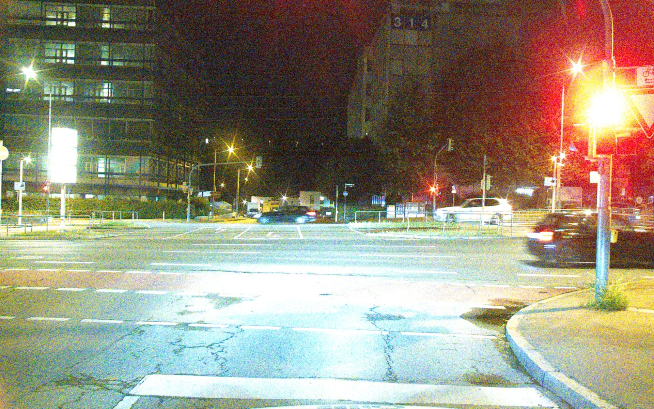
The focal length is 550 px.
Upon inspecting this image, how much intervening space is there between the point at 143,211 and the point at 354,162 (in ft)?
71.7

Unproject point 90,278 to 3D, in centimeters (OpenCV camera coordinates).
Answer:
(-476, 145, 1081)

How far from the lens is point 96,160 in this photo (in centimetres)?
6393

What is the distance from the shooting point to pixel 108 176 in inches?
2315

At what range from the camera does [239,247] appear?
19.0 m

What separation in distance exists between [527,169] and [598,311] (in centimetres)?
4507

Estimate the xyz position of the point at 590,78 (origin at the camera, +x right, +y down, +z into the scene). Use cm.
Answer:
(2350, -1064, 5000)

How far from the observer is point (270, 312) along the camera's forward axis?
7.88 meters

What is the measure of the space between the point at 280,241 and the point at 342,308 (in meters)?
14.1

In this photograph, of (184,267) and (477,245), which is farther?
(477,245)

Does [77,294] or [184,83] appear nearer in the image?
[77,294]

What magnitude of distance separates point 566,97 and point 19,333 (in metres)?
50.4

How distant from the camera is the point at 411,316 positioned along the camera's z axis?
791cm

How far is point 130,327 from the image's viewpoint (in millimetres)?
6689

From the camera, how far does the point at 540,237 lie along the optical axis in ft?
48.2

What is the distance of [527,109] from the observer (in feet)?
165

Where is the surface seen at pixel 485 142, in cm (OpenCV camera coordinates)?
(1455, -531, 5236)

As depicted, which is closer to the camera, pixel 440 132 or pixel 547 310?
pixel 547 310

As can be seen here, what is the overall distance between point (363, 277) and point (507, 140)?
44.2m

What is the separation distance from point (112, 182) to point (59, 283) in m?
52.3

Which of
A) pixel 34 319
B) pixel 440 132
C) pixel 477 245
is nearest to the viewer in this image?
pixel 34 319

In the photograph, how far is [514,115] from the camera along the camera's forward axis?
171 feet

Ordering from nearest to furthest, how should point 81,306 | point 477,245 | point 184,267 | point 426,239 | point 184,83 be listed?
point 81,306 < point 184,267 < point 477,245 < point 426,239 < point 184,83
